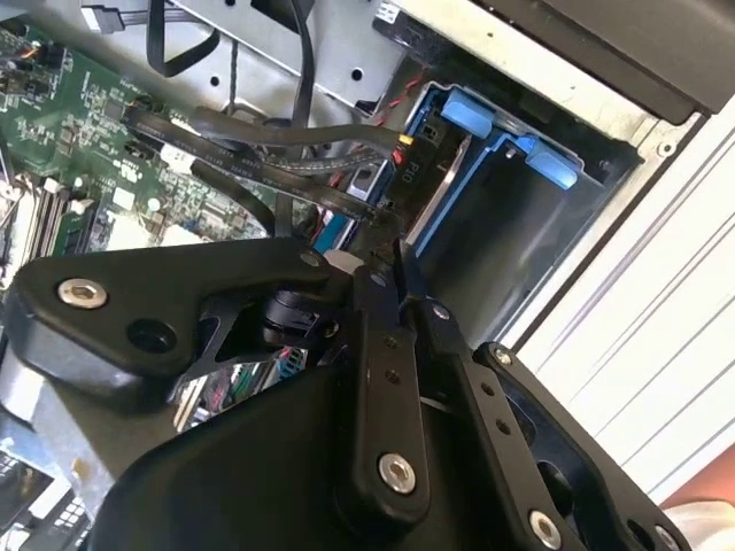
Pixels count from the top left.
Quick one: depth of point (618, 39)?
12.1 cm

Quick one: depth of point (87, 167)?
30.4 cm

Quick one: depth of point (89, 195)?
31.1 cm

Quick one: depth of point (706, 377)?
34.7 cm

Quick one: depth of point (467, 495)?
7.4 cm

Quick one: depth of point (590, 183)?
15.4 cm

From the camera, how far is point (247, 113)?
29.3 cm

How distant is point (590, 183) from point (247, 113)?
22.0 cm

